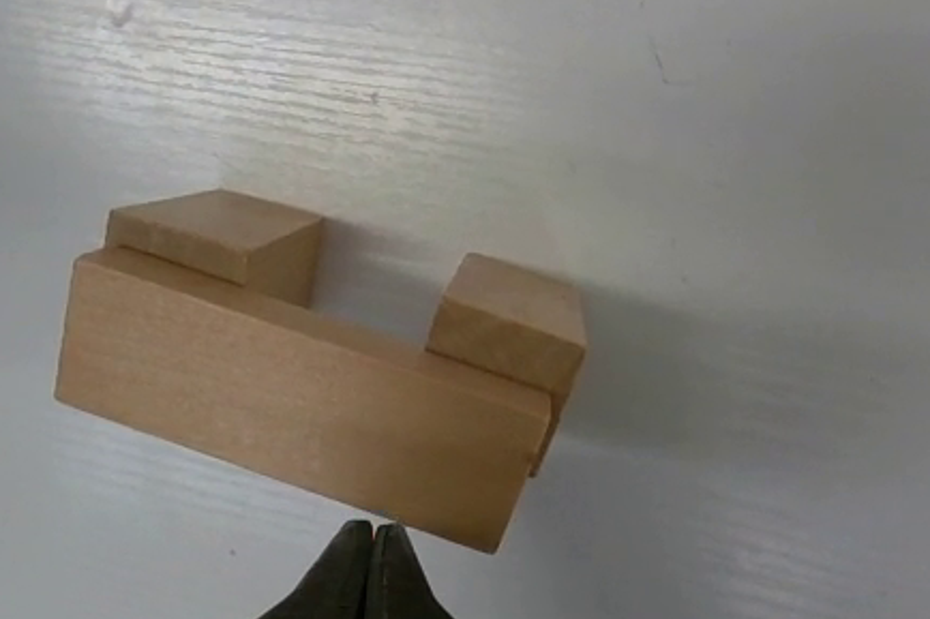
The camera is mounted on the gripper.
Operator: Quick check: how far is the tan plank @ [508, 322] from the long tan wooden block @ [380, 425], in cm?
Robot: ~2.6 cm.
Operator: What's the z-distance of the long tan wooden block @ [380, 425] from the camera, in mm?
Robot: ~128 mm.
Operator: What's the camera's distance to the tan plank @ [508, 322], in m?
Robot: ~0.131 m.
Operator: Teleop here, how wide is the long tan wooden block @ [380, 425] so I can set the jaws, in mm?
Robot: ~26 mm.
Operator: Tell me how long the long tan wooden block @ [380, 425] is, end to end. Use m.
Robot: ~0.074 m.
